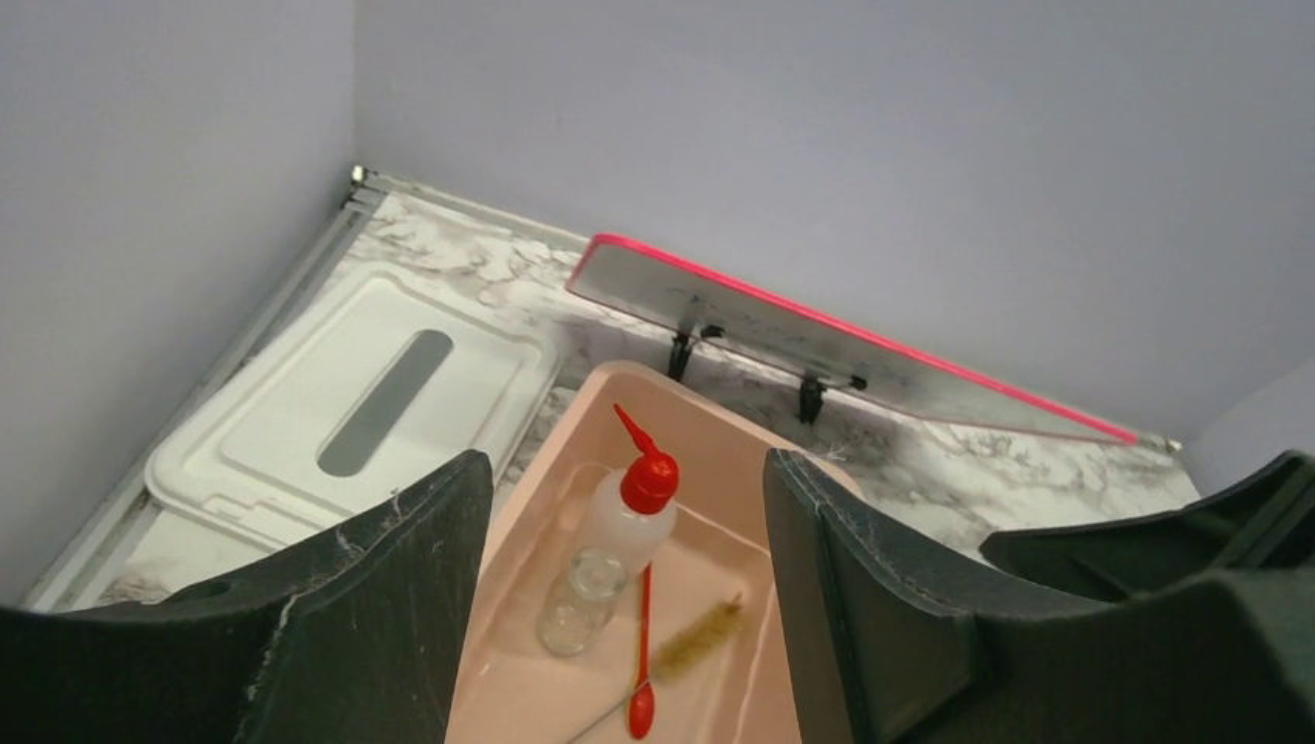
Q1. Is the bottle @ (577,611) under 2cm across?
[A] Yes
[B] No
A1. [B] No

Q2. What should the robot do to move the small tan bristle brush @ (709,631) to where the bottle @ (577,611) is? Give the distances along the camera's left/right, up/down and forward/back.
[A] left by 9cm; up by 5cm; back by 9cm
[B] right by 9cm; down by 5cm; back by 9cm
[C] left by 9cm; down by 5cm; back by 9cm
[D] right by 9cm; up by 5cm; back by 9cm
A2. [A] left by 9cm; up by 5cm; back by 9cm

